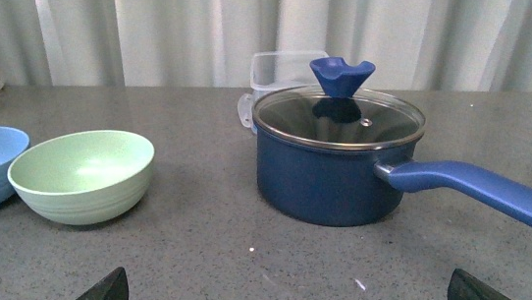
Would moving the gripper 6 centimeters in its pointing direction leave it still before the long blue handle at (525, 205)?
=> Yes
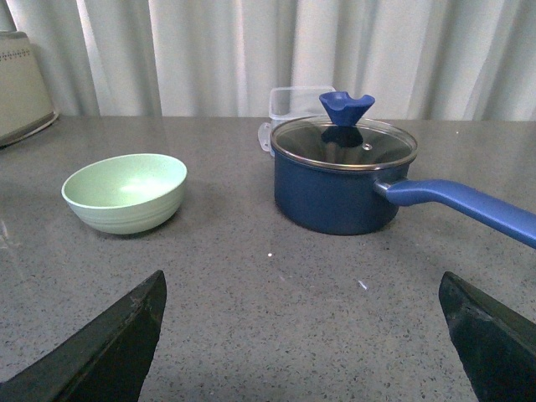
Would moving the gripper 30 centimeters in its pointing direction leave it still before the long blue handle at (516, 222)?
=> No
